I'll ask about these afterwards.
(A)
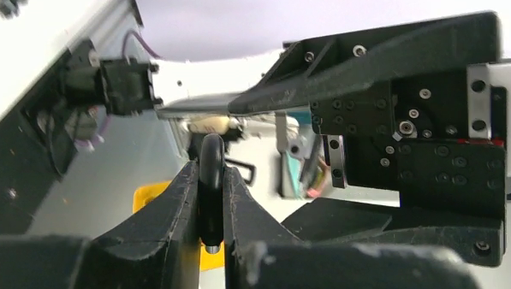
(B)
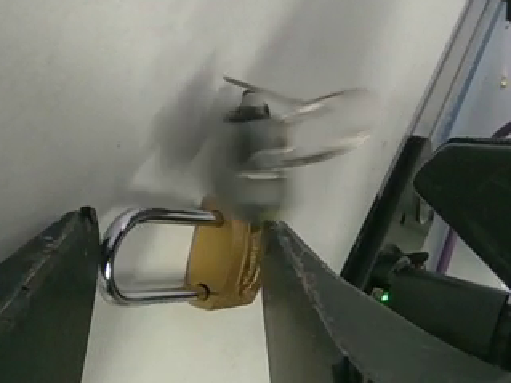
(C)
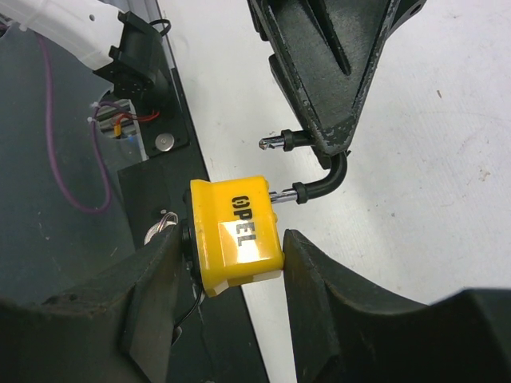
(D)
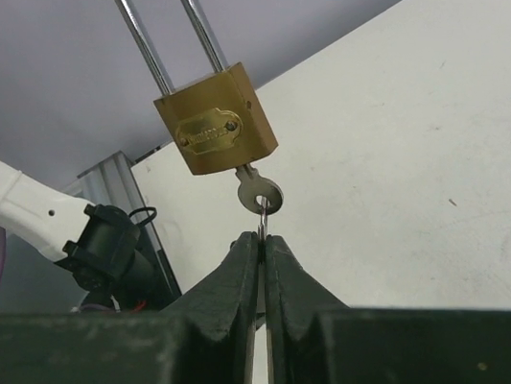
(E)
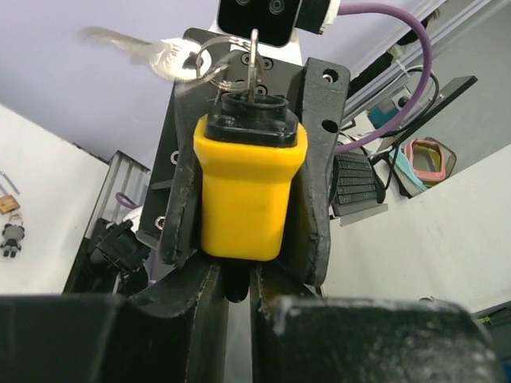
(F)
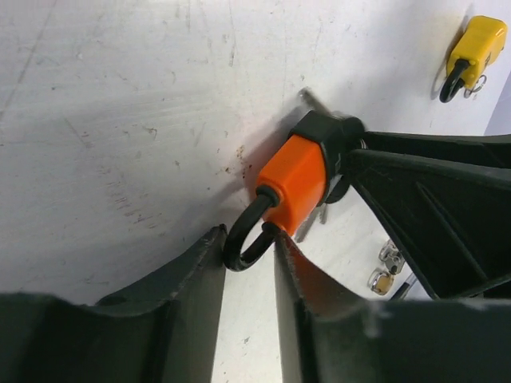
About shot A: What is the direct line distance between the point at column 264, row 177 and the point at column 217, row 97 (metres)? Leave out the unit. 2.466
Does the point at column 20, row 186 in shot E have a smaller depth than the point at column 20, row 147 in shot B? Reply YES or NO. NO
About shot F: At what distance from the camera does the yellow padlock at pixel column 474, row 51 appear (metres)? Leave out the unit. 0.265
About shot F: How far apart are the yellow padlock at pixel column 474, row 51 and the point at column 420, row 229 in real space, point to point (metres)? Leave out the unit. 0.192
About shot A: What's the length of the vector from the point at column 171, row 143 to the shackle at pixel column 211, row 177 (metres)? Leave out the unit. 0.898
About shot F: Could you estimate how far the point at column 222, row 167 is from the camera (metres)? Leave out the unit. 0.136
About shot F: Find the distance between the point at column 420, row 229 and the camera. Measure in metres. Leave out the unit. 0.155
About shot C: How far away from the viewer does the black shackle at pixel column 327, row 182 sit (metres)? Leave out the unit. 0.162
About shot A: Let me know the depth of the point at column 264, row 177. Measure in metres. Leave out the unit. 2.959
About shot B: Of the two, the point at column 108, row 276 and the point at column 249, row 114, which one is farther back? point at column 249, row 114
